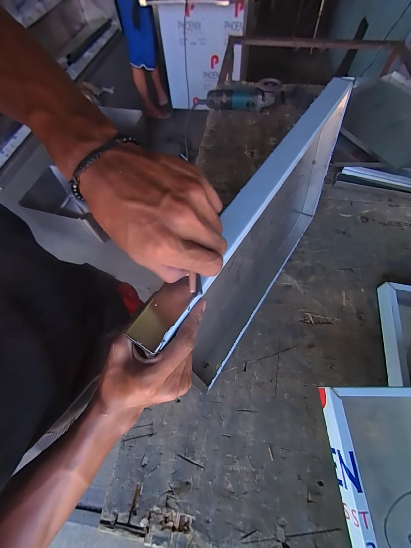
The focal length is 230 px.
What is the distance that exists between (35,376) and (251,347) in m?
0.398

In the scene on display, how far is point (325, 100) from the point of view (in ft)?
1.286

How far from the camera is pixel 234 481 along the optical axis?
416mm

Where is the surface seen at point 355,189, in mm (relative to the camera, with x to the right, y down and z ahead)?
(477, -268, 731)

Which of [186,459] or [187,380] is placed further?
[186,459]

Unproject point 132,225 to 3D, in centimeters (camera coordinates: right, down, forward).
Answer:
(-5.2, -3.5, 16.5)

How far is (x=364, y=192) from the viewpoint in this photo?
28.57 inches

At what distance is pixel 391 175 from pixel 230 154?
516 millimetres

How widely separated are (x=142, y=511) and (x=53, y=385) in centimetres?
30.1

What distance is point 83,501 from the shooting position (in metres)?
1.006

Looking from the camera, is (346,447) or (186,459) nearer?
(346,447)

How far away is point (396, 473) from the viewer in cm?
35.8

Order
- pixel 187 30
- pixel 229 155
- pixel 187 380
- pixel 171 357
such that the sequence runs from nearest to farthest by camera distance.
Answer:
pixel 171 357, pixel 187 380, pixel 229 155, pixel 187 30

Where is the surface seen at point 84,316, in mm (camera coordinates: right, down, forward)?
(-192, 68, 365)

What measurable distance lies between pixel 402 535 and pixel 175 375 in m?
0.424

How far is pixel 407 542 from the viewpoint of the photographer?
320 millimetres

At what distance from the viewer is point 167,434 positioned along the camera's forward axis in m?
0.451

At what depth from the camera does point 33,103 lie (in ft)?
0.614

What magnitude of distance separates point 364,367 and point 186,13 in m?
2.481

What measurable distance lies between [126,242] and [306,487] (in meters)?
0.531

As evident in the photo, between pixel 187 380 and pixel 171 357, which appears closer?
pixel 171 357

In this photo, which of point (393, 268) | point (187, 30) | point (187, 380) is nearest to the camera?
point (187, 380)

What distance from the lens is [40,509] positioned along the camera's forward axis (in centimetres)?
23.0
